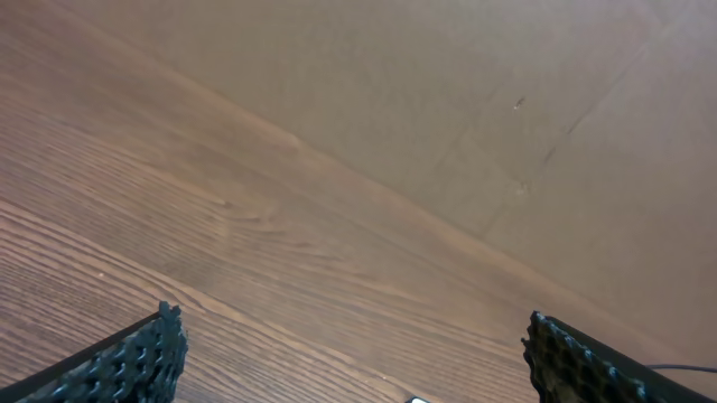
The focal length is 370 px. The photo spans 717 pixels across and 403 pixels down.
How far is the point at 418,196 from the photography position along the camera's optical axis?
2.140 feet

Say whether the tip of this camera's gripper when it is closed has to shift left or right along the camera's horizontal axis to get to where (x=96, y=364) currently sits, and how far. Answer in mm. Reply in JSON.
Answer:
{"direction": "left", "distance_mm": 47}

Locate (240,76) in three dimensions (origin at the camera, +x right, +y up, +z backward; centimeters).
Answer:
(-19.2, 20.2, -58.4)

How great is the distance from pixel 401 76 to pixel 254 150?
0.828ft

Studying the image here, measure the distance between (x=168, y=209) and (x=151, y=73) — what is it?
0.308 meters

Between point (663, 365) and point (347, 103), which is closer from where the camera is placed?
point (347, 103)

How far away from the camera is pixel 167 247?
30.3 cm

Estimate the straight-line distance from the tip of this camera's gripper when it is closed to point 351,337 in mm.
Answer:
249

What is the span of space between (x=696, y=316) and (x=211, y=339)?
3.012ft

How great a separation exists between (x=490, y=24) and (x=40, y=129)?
21.87 inches

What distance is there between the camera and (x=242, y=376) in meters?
0.250

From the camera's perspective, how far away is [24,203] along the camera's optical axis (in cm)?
26.9

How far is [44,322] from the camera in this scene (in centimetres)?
21.5

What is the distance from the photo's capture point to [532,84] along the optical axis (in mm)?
557

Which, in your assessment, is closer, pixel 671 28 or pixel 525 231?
pixel 671 28

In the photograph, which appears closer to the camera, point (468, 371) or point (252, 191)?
point (468, 371)

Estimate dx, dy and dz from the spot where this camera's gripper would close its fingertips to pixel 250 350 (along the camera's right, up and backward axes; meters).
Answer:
(-0.080, -0.076, -0.172)

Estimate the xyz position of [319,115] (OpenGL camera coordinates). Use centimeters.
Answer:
(-6.6, 14.3, -60.2)

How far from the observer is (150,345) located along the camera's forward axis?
81 mm

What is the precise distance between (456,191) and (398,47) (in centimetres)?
26.2

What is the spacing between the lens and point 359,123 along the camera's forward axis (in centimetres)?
60.3

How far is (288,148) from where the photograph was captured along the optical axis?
566 mm

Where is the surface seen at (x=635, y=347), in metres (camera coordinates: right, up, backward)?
(0.490, -0.258, -0.639)

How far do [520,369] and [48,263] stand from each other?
457mm

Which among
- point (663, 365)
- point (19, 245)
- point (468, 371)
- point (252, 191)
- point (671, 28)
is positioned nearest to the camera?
point (19, 245)

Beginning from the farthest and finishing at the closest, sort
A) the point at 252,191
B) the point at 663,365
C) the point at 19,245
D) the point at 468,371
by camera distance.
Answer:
the point at 663,365, the point at 252,191, the point at 468,371, the point at 19,245

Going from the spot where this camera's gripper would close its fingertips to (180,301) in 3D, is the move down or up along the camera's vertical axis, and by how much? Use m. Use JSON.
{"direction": "down", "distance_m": 0.041}
